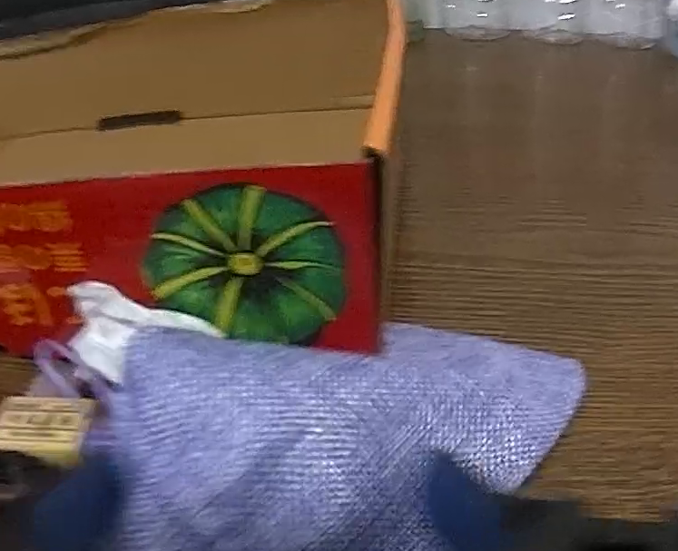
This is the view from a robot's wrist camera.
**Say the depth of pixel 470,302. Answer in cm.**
Approximately 24.1 cm.

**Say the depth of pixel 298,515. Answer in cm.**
Approximately 14.0 cm.

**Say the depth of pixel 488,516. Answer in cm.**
Approximately 9.6 cm.

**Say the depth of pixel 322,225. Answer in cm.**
Approximately 17.5 cm.

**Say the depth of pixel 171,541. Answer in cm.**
Approximately 13.6 cm.

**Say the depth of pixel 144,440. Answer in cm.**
Approximately 14.7 cm.

